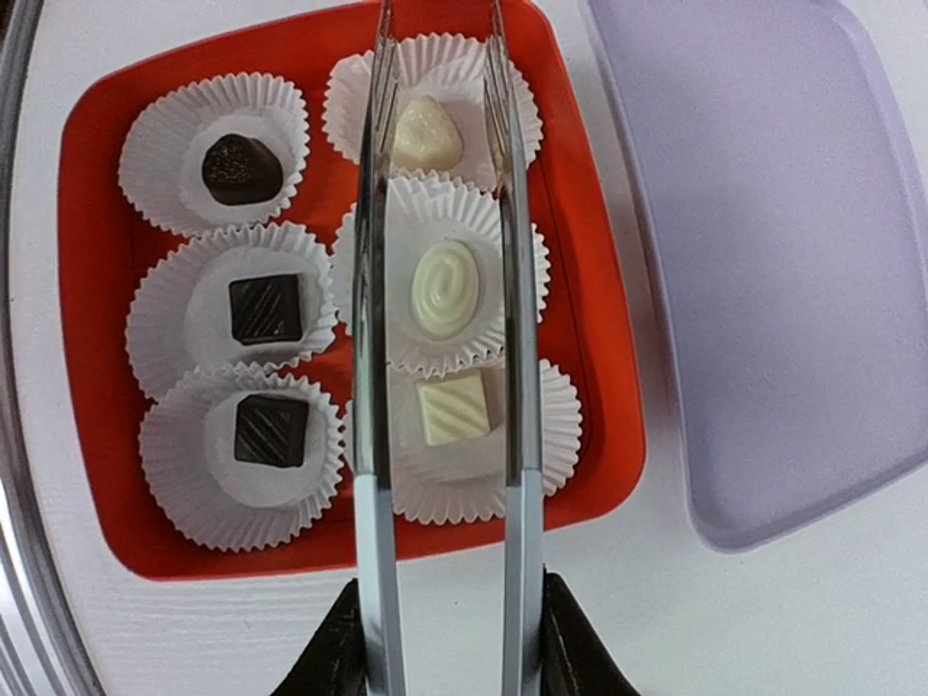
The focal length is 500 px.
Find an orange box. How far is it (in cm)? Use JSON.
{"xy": [108, 247], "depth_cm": 16.6}
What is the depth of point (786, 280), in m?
0.207
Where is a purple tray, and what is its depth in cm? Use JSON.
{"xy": [777, 181], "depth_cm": 20.8}
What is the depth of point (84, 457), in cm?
13.2
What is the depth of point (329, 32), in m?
0.154
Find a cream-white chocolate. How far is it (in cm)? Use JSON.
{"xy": [453, 405], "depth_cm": 18.2}
